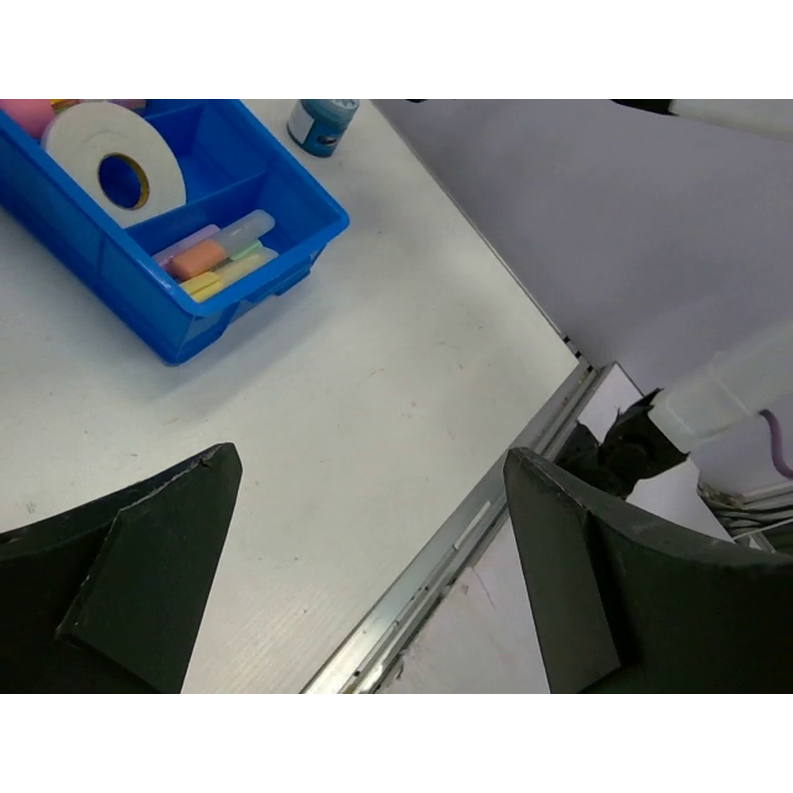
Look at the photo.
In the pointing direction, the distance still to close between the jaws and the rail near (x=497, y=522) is 138 millimeters.
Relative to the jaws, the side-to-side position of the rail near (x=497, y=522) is 117 millimeters to the right.
